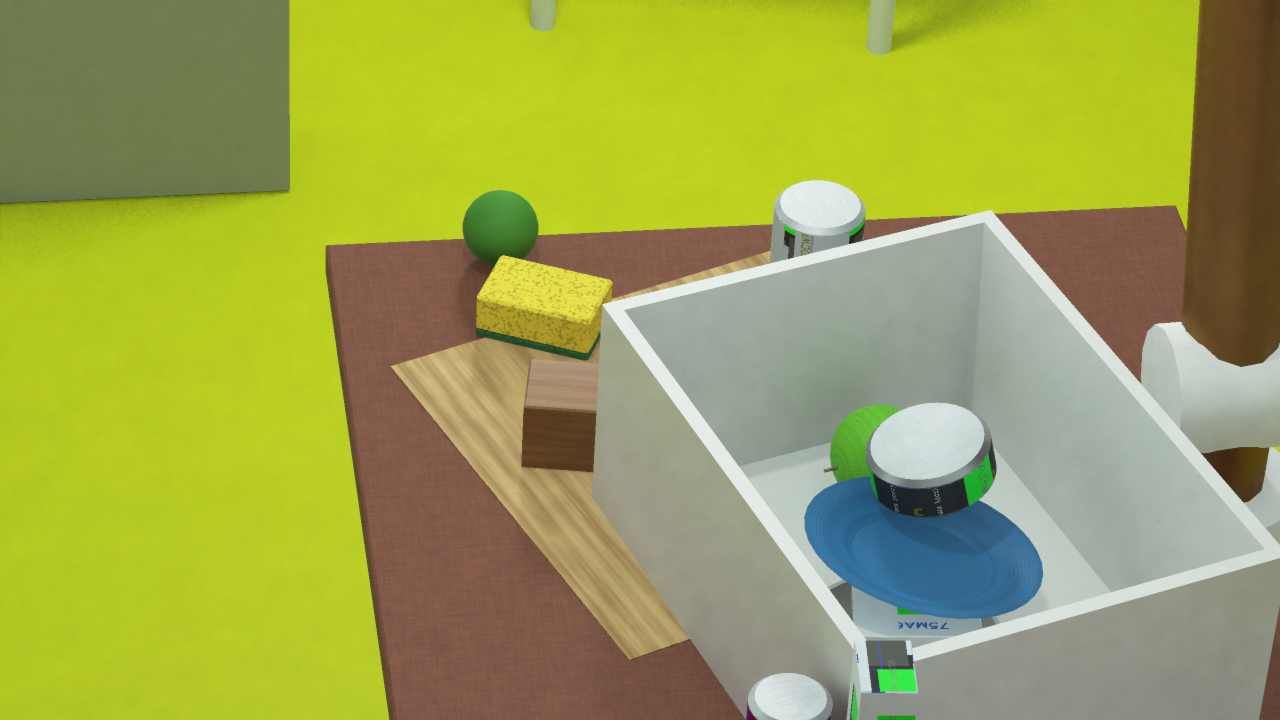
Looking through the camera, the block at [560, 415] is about three hundred six centimetres away.
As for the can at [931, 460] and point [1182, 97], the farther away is point [1182, 97].
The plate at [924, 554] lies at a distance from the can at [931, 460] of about six centimetres.
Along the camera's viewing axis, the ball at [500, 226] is three hundred twenty-four centimetres out.
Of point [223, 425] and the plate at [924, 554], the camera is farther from point [223, 425].
